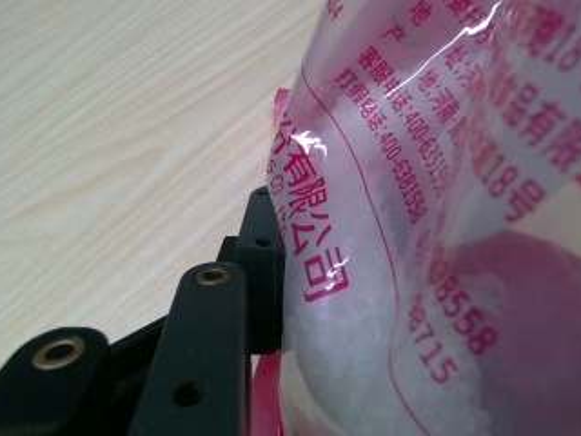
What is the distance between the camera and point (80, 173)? Estimated at 17.6 cm.
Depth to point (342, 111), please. I'd estimate 10.0 cm.
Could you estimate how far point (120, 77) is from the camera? Roughly 20.7 cm.
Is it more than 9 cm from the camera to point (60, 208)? yes
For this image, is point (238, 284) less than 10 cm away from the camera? yes
